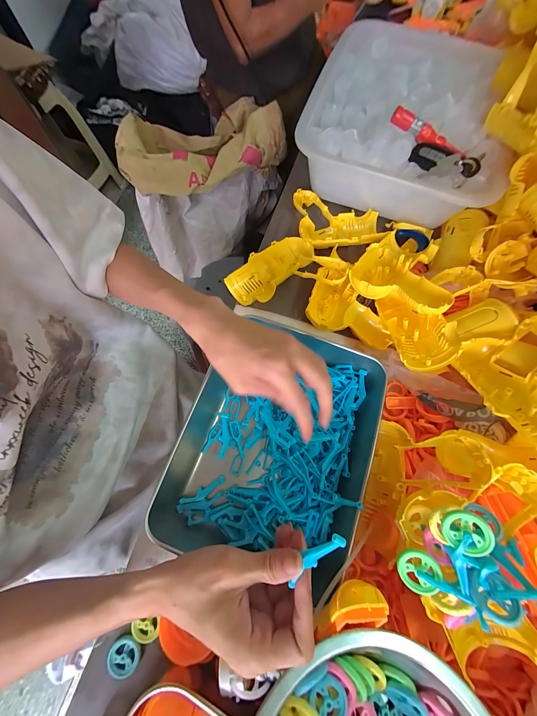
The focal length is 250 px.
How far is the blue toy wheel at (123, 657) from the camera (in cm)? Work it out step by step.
Endpoints: (123, 634), (123, 680)
Real size ≈ 4.4 cm
Size in pixels = 680 - 634 = 46 px
Distance from the camera = focal length × real size / size in pixels = 250 × 4.4 / 46 = 23.9 cm
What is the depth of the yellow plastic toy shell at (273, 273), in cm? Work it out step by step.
Endpoints: (237, 301), (307, 240)
Real size ≈ 13.6 cm
Size in pixels = √((307 - 237)² + (301 - 240)²) = 93 px
Distance from the camera = focal length × real size / size in pixels = 250 × 13.6 / 93 = 36.6 cm
